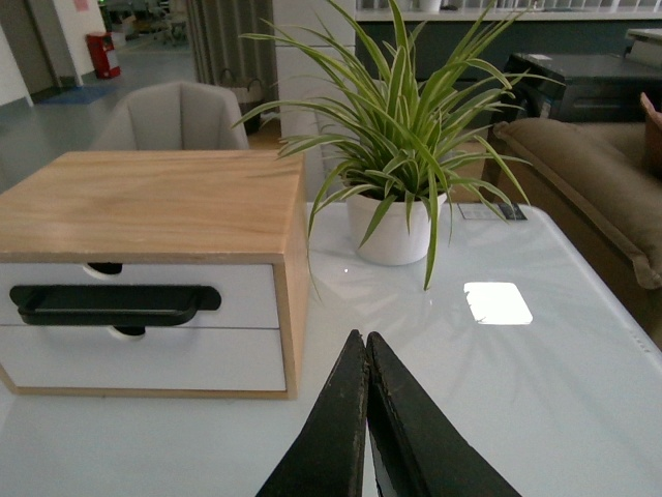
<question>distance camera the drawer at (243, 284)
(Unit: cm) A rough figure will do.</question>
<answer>Approximately 39 cm.</answer>
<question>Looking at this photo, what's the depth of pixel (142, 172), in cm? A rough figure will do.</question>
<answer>It's 53 cm away.</answer>
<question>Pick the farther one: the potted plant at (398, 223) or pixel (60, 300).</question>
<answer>The more distant is the potted plant at (398, 223).</answer>
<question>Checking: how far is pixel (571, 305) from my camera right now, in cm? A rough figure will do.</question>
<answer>That's 64 cm.</answer>
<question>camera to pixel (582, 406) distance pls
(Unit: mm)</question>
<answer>It's about 486 mm away.</answer>
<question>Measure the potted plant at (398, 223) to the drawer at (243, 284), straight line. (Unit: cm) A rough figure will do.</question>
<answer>Roughly 33 cm.</answer>
